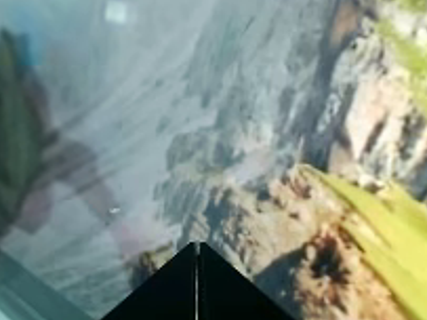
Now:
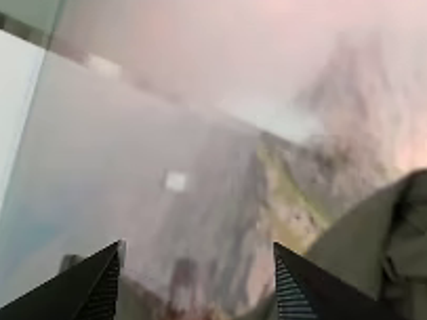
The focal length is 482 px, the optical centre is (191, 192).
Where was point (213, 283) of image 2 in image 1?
[289, 120]
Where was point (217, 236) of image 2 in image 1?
[292, 63]
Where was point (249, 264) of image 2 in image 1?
[347, 95]
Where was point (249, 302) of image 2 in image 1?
[349, 140]
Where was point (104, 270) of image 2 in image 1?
on the gripper
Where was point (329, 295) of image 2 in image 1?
on the gripper
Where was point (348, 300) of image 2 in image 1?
on the gripper
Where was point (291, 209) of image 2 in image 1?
[418, 22]
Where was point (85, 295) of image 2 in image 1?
on the gripper
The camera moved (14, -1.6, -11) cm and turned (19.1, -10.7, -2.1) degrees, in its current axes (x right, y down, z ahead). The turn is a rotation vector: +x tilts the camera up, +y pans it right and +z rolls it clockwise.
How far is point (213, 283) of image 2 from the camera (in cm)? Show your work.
Match in image 1: (289, 120)
Lens distortion: small
Without the rotation = (289, 120) rotated by (-19.1, 10.7, 2.1) degrees = (389, 289)
Parallax in x = 389 - 213 = 176 px
Pixels from centre = 389 - 191 = 198 px
Depth = (focal length * move right - pixels from centre * move ahead) / parallax = (482 * 14 - 198 * (-11)) / 176 = (6748 - (-2178)) / 176 = 8926 / 176 = 50.7 cm
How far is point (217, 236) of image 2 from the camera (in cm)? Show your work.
Match in image 1: (292, 63)
Lens distortion: small
Without the rotation = (292, 63) rotated by (-19.1, 10.7, 2.1) degrees = (389, 230)
Parallax in x = 389 - 217 = 172 px
Pixels from centre = 389 - 191 = 198 px
Depth = (focal length * move right - pixels from centre * move ahead) / parallax = (482 * 14 - 198 * (-11)) / 172 = (6748 - (-2178)) / 172 = 8926 / 172 = 51.9 cm
